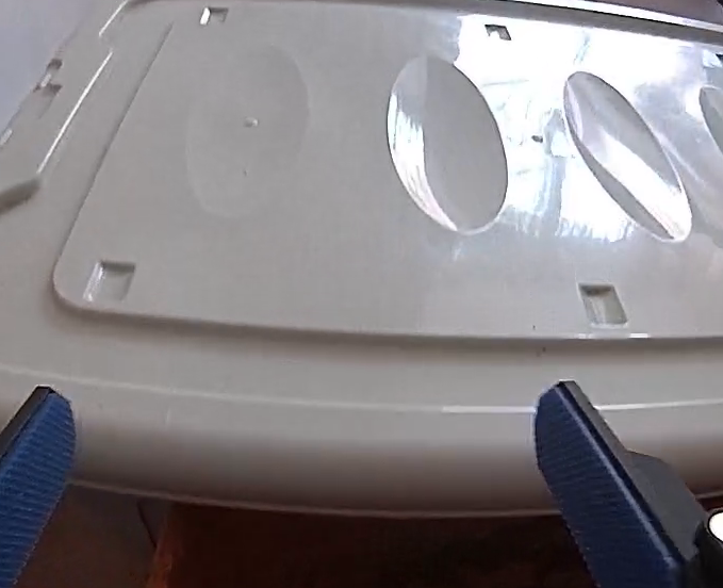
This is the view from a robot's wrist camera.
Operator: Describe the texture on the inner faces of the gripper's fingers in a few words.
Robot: fine parallel ridges
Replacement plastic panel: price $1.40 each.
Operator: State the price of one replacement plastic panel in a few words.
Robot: $1.40 each
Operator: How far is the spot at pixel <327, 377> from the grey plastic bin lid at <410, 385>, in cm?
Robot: 3.3
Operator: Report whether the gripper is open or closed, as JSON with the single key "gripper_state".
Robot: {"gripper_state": "open"}
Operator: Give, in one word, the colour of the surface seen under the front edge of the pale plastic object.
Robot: Brown
